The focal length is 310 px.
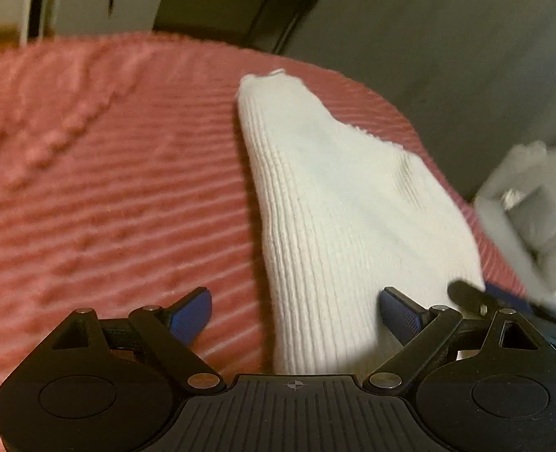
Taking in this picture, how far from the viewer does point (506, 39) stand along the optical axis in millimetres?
676

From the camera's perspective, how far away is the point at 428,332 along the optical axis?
81 mm

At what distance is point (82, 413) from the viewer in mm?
45

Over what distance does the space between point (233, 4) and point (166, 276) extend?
1.669 metres

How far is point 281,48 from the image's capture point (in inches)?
56.22

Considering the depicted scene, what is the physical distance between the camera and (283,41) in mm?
1401

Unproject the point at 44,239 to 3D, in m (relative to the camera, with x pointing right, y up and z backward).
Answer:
(-0.124, -0.008, -0.130)

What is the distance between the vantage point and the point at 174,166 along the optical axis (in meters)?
0.200

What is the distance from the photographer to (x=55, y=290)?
0.120 metres

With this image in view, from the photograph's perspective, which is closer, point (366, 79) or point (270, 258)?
point (270, 258)

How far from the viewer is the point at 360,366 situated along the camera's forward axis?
0.122 meters

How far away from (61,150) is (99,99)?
0.199ft

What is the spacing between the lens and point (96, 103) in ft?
0.635

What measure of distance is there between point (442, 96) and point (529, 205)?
506mm

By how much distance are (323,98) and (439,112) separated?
831mm

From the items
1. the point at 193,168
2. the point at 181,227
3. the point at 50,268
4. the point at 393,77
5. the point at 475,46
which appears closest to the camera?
the point at 50,268

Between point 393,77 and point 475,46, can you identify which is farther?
point 393,77

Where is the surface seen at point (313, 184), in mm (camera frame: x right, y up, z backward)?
(20, 23, -173)

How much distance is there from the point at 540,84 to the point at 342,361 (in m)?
1.107

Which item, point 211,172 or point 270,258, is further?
point 211,172

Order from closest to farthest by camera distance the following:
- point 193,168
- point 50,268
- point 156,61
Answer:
point 50,268
point 193,168
point 156,61

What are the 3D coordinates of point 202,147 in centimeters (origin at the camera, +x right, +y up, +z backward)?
(-5.7, 5.8, -22.2)

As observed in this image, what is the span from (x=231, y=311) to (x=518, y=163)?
86.8 centimetres
